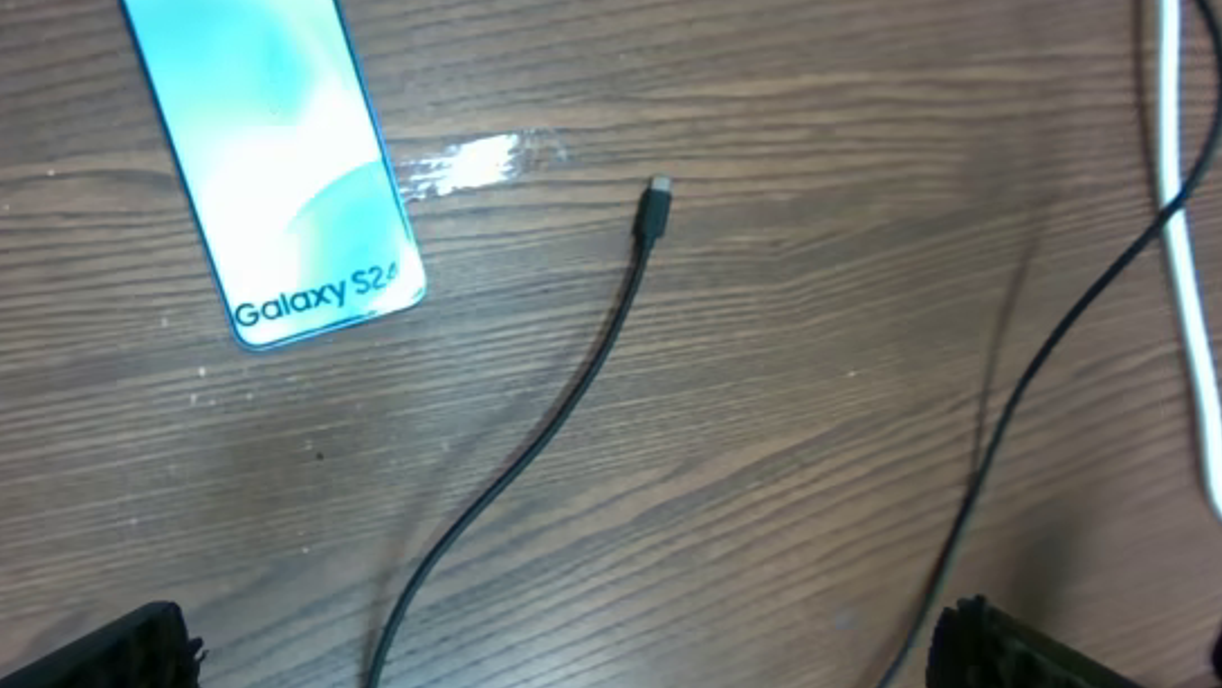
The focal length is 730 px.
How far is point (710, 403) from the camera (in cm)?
33.2
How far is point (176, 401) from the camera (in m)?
0.28
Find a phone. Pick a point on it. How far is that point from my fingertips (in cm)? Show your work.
Where the fingertips would meet: at (542, 646), depth ≈ 9.5 cm
Phone: at (245, 48), depth ≈ 26.6 cm
Forward = object depth - fingertip depth = 26.6 - 9.5 = 17.1 cm
Right of the fingertips ≈ -11.1 cm
Down from the fingertips ≈ -15.8 cm
Straight-line distance = sqrt(forward^2 + right^2 + down^2) = sqrt(17.1^2 + (-11.1)^2 + (-15.8)^2) = 25.8 cm
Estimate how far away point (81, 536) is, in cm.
27.0
